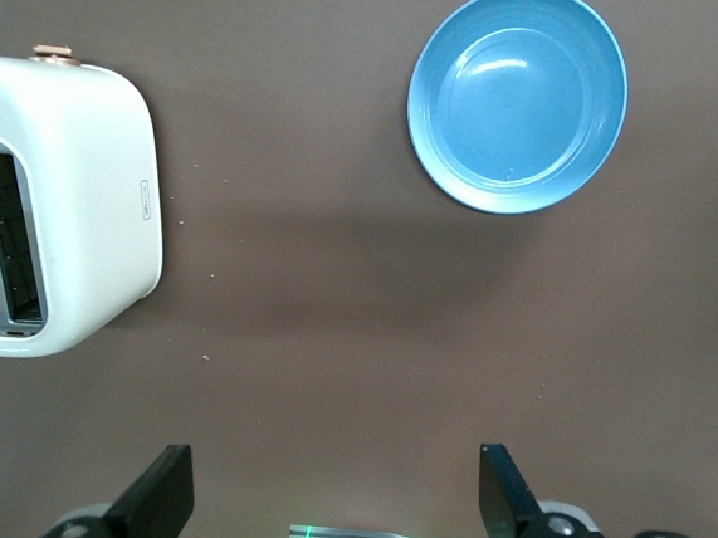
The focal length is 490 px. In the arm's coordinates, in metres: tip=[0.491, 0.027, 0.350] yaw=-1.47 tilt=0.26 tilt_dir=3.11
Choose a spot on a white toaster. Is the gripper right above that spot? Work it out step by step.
White toaster: pixel (60, 196)
Where the gripper would land: (370, 211)
Offset right in the picture: about -0.215 m
Offset up in the picture: about 0.050 m
Picture right, in the arm's axes = (cos(yaw), sin(yaw)) = (cos(-1.47), sin(-1.47)) = (0.101, -0.995)
Picture up, in the arm's axes = (-sin(yaw), cos(yaw)) = (0.995, 0.101)
Move = offset right * picture right + offset up * picture up = -0.215 * (0.101, -0.995) + 0.050 * (0.995, 0.101) = (0.028, 0.219) m
Target = tip + move = (0.491, 0.027) + (0.028, 0.219) = (0.519, 0.246) m
Distance to move = sqrt(0.028^2 + 0.219^2) = 0.221 m
Lined up (within 0.02 m)? 0.221 >= 0.02, so no
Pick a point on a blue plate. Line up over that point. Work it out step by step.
Blue plate: pixel (519, 83)
Where the gripper would land: (370, 211)
Offset right in the picture: about 0.143 m
Offset up in the picture: about 0.120 m
Picture right, in the arm's axes = (cos(yaw), sin(yaw)) = (cos(-1.47), sin(-1.47)) = (0.101, -0.995)
Picture up, in the arm's axes = (-sin(yaw), cos(yaw)) = (0.995, 0.101)
Move = offset right * picture right + offset up * picture up = 0.143 * (0.101, -0.995) + 0.120 * (0.995, 0.101) = (0.134, -0.130) m
Target = tip + move = (0.491, 0.027) + (0.134, -0.130) = (0.625, -0.103) m
Distance to move = sqrt(0.134^2 + (-0.130)^2) = 0.187 m
Lined up before moving (within 0.02 m)? 0.187 >= 0.02, so no
